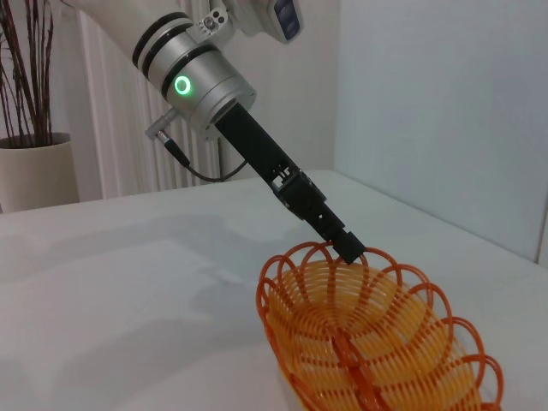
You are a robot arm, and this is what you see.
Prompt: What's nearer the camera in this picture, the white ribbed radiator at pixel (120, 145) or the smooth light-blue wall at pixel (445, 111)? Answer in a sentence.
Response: Looking at the white ribbed radiator at pixel (120, 145) and the smooth light-blue wall at pixel (445, 111), what sits nearer the lens is the smooth light-blue wall.

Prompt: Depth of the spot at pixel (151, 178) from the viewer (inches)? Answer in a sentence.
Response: In camera coordinates, the spot at pixel (151, 178) has a depth of 81.6 inches.

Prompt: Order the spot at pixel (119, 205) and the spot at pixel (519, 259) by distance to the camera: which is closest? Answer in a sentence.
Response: Between the spot at pixel (119, 205) and the spot at pixel (519, 259), the one more in the foreground is the spot at pixel (519, 259).

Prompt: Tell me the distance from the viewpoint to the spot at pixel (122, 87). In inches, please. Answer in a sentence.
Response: From the viewpoint of this photo, the spot at pixel (122, 87) is 73.7 inches away.

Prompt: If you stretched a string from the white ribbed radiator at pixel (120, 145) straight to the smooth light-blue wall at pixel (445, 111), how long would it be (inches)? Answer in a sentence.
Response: Going straight from the white ribbed radiator at pixel (120, 145) to the smooth light-blue wall at pixel (445, 111) covers 61.4 inches.

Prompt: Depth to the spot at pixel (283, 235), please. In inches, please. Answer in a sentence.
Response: The distance between the lens and the spot at pixel (283, 235) is 23.5 inches.

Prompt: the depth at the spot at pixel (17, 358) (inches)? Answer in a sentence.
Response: The distance from the camera to the spot at pixel (17, 358) is 15.0 inches.

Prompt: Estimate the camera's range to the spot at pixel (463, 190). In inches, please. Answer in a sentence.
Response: The spot at pixel (463, 190) has a depth from the camera of 23.6 inches.

